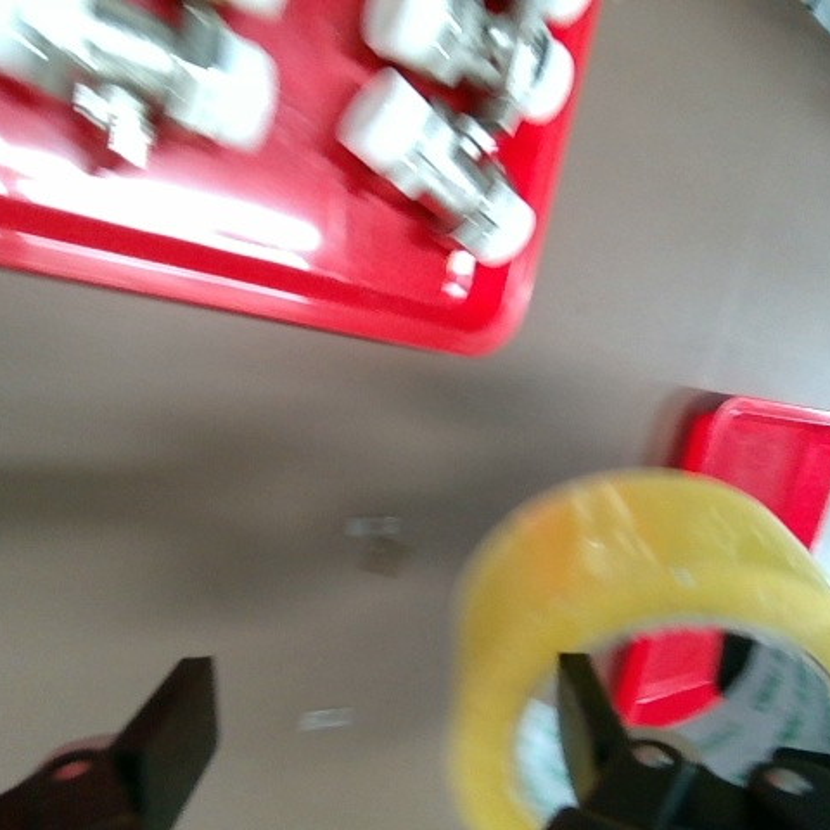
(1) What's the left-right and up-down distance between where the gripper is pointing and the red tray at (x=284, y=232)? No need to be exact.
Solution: 6 cm to the left / 14 cm up
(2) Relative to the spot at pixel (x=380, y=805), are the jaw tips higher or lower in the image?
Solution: higher
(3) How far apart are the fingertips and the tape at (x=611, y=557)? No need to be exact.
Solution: 6 cm
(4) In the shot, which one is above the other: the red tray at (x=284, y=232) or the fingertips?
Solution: the red tray at (x=284, y=232)
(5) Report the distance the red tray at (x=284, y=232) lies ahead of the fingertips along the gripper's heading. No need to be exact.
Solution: 18 cm
